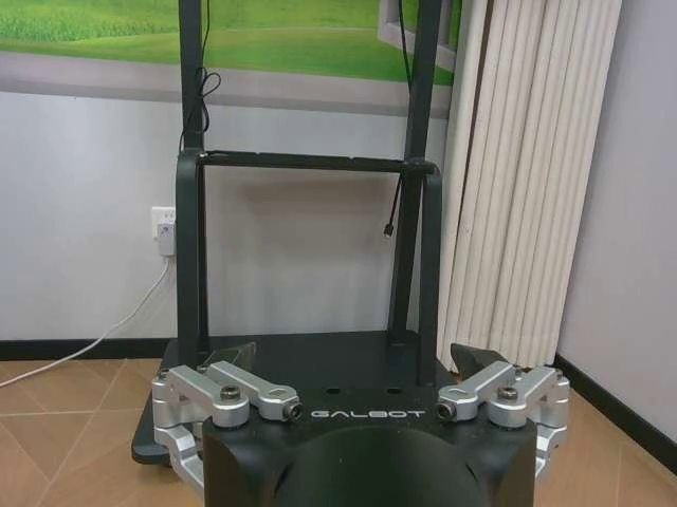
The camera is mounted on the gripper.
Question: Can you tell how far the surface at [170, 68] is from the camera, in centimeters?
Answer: 96.3 centimeters

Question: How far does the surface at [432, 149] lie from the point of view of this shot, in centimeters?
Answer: 111.1 centimeters

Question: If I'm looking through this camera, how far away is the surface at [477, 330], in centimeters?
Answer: 111.2 centimeters

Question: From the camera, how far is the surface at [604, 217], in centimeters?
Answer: 103.7 centimeters

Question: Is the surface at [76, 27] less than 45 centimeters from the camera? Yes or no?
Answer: No

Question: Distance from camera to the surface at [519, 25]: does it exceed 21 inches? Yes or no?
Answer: Yes

